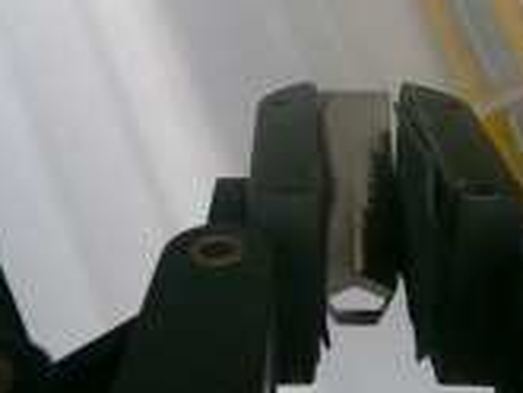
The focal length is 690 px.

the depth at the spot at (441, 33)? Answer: 39.7 centimeters
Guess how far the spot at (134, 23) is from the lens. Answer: 42.4 centimeters
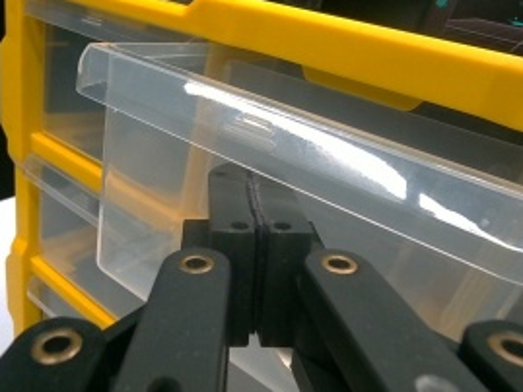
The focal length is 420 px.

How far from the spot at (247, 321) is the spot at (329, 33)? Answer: 9.7 centimeters
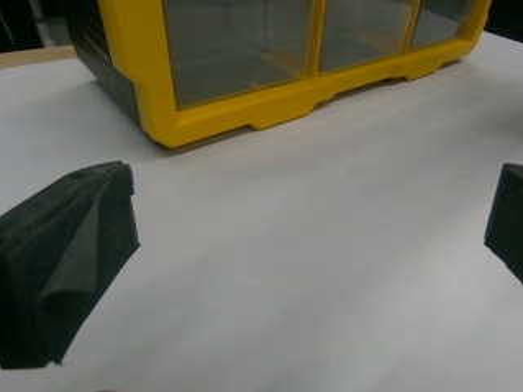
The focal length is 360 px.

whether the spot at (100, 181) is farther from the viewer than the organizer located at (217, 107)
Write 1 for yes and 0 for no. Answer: 0
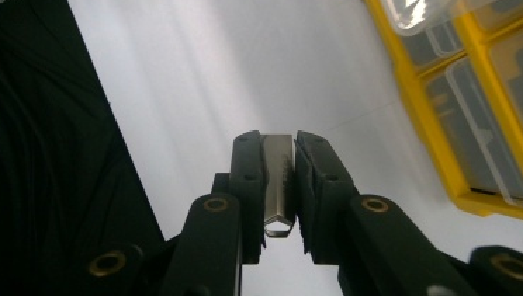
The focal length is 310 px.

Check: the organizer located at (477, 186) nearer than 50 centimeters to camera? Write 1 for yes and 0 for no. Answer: 1
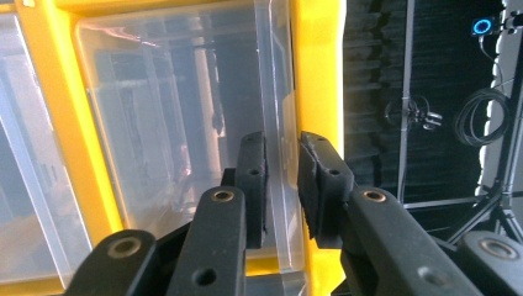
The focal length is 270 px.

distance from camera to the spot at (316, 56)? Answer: 8.4 centimeters
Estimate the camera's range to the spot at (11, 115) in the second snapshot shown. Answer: 24.0 centimeters
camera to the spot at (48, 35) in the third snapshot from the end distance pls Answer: 132.4 centimeters
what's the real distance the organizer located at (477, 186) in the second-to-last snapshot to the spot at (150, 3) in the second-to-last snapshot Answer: 37.8 centimeters
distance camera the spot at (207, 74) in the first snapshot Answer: 42.4 centimeters
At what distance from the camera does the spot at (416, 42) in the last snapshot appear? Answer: 193.8 centimeters
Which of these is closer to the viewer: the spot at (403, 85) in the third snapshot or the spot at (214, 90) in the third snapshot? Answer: the spot at (214, 90) in the third snapshot
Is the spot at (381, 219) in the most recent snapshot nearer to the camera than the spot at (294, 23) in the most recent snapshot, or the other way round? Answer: the spot at (381, 219) in the most recent snapshot
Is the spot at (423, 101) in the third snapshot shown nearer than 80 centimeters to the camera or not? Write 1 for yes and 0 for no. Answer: 1
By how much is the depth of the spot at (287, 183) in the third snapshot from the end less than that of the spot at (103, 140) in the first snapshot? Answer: 20.5 centimeters
